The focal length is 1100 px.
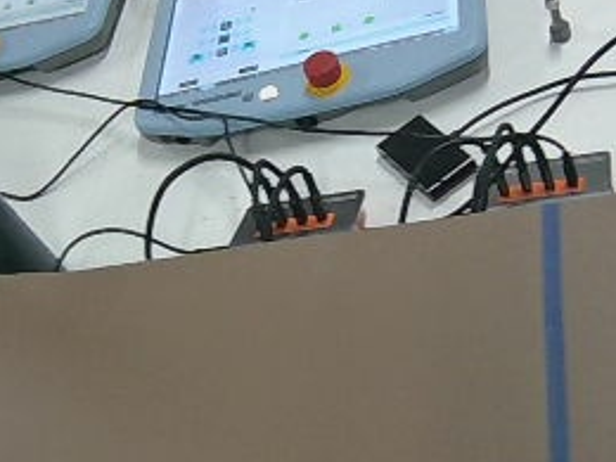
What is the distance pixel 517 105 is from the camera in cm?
80.6

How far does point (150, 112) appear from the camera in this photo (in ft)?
2.967

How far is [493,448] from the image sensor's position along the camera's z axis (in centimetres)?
52.8

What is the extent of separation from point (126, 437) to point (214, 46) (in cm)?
41.9

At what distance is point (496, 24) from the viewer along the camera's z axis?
866 millimetres

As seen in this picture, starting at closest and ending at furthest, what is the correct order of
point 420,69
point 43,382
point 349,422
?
point 349,422
point 43,382
point 420,69

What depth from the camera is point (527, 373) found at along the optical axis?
54.7 cm

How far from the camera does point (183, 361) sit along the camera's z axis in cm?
63.0

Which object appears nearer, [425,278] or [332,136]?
[425,278]

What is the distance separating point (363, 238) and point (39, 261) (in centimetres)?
28.9

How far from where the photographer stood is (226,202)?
0.849m

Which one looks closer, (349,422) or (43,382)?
(349,422)

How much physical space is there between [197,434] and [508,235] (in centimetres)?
20.2

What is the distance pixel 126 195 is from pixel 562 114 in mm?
354

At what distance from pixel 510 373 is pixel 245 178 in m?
0.301

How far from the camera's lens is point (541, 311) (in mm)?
566

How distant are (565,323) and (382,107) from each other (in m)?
0.332

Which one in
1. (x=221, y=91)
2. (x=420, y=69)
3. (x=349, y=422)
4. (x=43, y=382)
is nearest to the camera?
(x=349, y=422)

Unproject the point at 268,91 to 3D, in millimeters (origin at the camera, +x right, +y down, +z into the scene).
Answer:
(-31, -110, 866)

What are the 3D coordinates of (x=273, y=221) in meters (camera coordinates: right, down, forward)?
(-0.024, -0.007, 0.761)

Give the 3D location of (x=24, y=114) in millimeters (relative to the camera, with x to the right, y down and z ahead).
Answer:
(-260, -107, 1016)

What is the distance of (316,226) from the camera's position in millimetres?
758

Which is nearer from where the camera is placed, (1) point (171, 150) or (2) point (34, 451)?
(2) point (34, 451)
